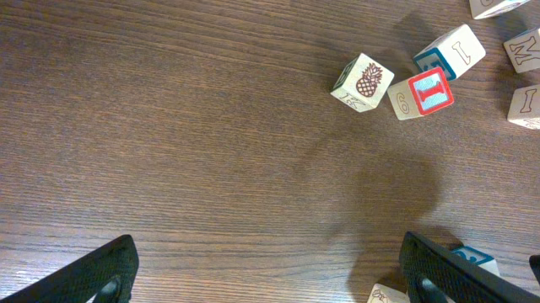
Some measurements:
Which side of the fingers is the pale block at (364,80) on, and how far over in mm? Format: JSON Count right as positive.

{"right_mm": 69}

From the gripper's perspective, how far above or below its aim is the pale block at (364,80) in mm? Format: JSON Positive means up.

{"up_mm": 32}

if the hand moves 60 millimetres straight ahead, does it still fall short of the pale block at (364,80)
Format: JSON

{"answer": true}

